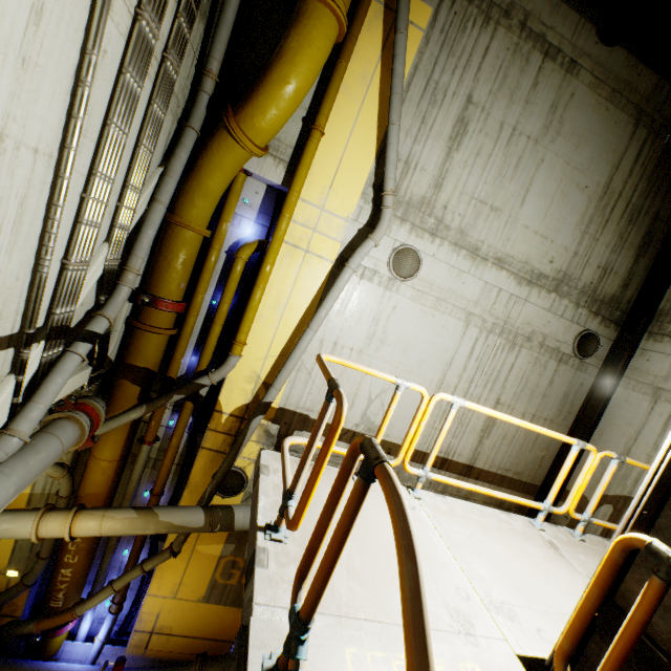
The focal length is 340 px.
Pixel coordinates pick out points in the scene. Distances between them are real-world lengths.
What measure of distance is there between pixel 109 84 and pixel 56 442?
4.63 m

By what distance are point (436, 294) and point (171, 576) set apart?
369 inches

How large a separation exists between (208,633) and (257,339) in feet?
25.8

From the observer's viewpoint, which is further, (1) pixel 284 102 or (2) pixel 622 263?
(2) pixel 622 263

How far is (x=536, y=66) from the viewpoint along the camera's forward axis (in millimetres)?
7418

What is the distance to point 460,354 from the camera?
8461 mm

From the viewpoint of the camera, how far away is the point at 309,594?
1.67 metres

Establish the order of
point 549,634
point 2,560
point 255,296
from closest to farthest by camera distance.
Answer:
point 549,634
point 255,296
point 2,560

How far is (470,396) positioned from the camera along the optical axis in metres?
8.75

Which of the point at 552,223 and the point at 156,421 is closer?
the point at 156,421

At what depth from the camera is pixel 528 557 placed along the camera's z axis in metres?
3.84

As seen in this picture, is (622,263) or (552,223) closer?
(552,223)

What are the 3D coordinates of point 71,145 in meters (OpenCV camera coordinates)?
(-2.71, -1.95, 3.45)

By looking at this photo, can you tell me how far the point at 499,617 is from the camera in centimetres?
277

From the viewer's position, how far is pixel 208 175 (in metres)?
6.27

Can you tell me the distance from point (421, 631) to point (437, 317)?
762 cm

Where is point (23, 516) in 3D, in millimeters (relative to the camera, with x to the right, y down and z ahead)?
(-5756, 3338, 6191)

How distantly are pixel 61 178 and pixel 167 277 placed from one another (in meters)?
3.17

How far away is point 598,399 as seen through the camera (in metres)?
9.27

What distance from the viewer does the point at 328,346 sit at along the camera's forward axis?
7773 mm

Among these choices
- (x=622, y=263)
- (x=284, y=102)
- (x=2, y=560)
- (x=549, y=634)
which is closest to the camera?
(x=549, y=634)

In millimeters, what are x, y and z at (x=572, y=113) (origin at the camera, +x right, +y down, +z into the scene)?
(5510, -5146, 7785)

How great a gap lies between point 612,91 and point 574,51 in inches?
53.9
